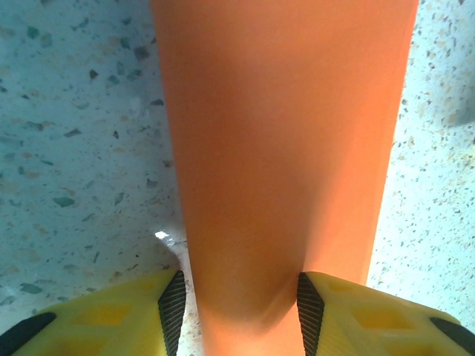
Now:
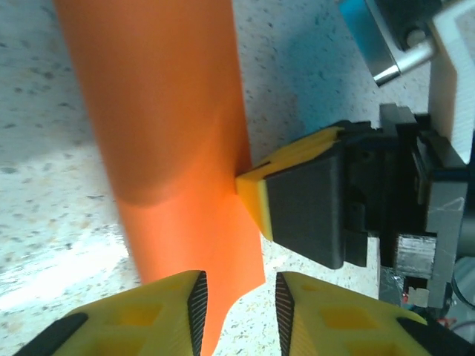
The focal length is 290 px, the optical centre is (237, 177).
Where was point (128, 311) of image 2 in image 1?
on the gripper
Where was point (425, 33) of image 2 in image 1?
out of view
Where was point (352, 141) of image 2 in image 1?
moved
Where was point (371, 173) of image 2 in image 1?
out of view
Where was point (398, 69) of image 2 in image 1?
out of view
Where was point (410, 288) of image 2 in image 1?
out of view
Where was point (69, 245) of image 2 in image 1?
hidden
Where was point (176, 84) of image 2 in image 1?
[325, 85]
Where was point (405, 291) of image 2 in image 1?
out of view
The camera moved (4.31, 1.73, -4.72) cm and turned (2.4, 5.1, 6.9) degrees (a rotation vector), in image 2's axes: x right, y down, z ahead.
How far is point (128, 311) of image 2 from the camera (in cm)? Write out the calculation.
Match in image 1: it moves with the camera, so can't triangulate
Depth ≈ 6.8 cm
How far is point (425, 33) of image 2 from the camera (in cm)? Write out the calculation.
Match in image 1: out of view, so can't triangulate
Depth ≈ 9.7 cm
